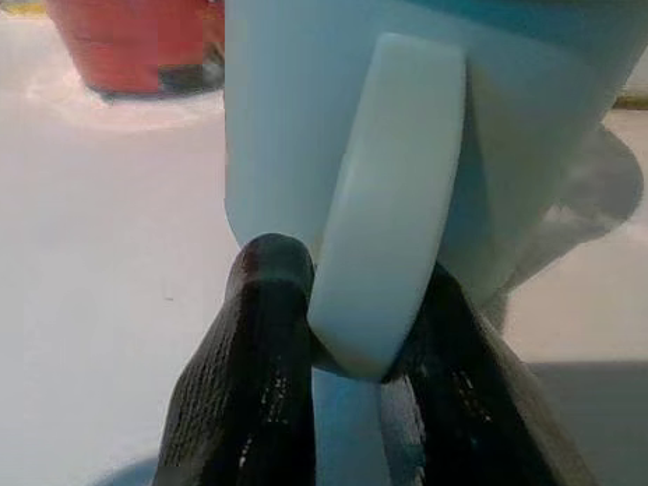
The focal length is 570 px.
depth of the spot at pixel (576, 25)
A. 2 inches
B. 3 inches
B
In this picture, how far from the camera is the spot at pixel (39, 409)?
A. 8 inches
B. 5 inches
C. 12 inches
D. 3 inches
B
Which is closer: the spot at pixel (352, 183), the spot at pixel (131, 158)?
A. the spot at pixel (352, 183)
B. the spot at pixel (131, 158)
A
